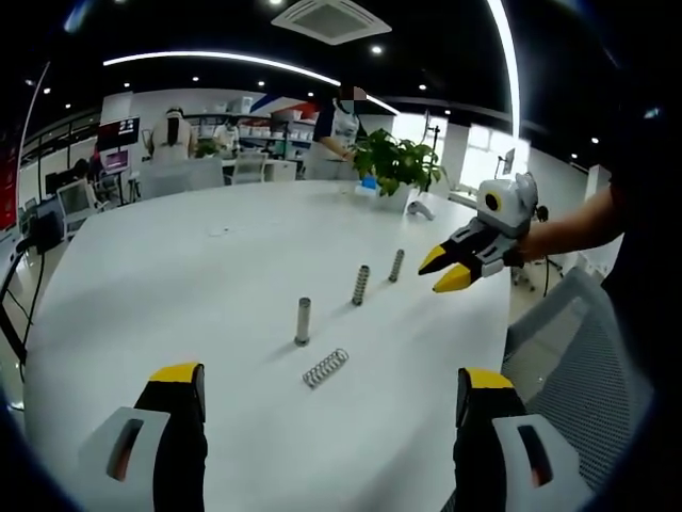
**Tell me the distance between the camera and pixel (x=252, y=113).
[A] 147.3 in [B] 69.9 in [C] 310.3 in**
A

**depth check: pixel (x=261, y=181) beyond pixel (x=472, y=225)?
[A] No [B] Yes**
B

**Depth of pixel (x=412, y=357) from the viewer?
[A] 9.3 in [B] 19.7 in**
A

**Pixel (x=472, y=225) and pixel (x=261, y=181): distance?
[A] 331.6 in [B] 115.8 in [C] 196.0 in [D] 68.4 in**
B

